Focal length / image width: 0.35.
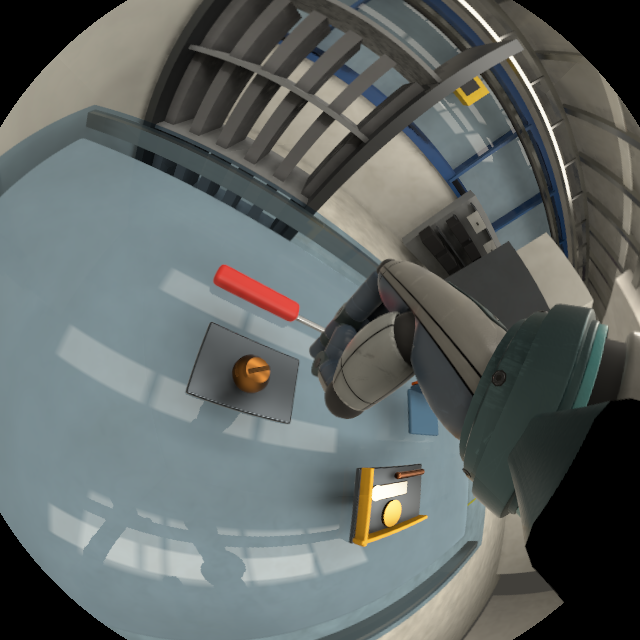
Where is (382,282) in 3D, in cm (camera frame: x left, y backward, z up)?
(-3.1, -10.9, 1.9)

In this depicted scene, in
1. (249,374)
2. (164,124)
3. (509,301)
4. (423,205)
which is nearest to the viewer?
(249,374)

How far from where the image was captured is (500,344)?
0.152 feet

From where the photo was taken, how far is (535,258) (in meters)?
1.506

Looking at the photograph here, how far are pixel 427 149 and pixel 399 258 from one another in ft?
5.996

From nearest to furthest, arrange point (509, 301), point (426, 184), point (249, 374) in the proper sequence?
point (249, 374) → point (509, 301) → point (426, 184)

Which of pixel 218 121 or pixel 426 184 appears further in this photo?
pixel 426 184

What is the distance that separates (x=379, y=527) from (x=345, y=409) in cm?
34.2

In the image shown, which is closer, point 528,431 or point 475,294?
point 528,431

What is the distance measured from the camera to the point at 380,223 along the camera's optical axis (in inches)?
140.80

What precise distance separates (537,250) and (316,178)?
7.848 feet

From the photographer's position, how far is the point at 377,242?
10.000 feet

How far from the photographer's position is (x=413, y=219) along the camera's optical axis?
346.1 cm

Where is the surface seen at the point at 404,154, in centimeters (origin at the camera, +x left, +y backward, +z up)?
(-125.3, -254.3, 245.4)

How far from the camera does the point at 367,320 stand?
0.161 m

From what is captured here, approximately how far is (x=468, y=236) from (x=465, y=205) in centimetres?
48.4

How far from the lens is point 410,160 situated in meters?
2.603

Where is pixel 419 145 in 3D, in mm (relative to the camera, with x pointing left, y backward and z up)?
(-1426, -2322, 2501)

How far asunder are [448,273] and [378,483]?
4.063 m

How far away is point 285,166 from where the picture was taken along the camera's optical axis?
820mm

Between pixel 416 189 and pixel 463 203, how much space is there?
810mm

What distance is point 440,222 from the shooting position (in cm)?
291.8

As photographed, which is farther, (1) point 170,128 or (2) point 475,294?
(2) point 475,294
